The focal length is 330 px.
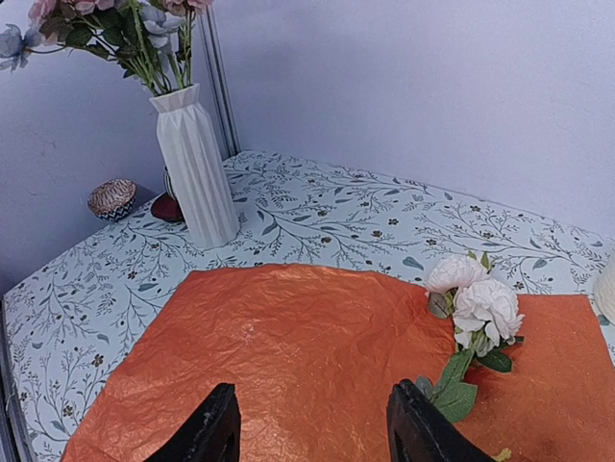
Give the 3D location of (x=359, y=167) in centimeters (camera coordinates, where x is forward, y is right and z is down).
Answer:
(65.7, 10.5, -12.6)

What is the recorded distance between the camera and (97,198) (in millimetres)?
617

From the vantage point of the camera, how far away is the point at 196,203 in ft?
1.457

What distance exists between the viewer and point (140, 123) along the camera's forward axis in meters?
0.670

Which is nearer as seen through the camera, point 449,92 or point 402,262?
point 402,262

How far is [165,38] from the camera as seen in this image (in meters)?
0.337

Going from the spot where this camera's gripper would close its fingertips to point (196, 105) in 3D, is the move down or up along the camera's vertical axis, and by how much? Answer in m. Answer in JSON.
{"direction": "up", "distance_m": 0.218}

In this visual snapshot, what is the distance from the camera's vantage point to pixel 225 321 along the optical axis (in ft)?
1.131

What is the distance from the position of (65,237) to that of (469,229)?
793 millimetres

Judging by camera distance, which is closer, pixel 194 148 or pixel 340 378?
pixel 340 378

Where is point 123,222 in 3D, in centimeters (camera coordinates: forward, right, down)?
(60.9, -38.7, -1.4)

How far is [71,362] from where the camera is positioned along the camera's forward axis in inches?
12.53

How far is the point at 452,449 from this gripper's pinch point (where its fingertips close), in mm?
49

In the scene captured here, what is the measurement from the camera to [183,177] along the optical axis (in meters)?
0.423

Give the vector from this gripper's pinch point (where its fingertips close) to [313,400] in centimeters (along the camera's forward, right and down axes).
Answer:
(16.7, 0.3, 9.7)

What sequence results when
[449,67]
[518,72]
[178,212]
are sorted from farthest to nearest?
[178,212], [449,67], [518,72]

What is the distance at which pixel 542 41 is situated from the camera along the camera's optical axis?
0.319 m

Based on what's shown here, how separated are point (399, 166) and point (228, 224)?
13.06 inches

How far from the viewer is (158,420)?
0.833 ft

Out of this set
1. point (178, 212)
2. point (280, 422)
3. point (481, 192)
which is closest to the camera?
point (280, 422)

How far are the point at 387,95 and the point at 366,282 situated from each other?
0.354 m

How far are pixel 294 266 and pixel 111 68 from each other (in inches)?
23.73

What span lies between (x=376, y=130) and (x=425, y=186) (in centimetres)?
13.8

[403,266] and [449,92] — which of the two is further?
[449,92]

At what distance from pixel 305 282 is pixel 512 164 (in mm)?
375

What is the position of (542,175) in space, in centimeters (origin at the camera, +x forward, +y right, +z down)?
(41.7, 36.5, -8.4)

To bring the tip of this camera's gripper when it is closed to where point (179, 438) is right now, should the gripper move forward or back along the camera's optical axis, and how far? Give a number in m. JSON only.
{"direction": "back", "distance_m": 0.032}
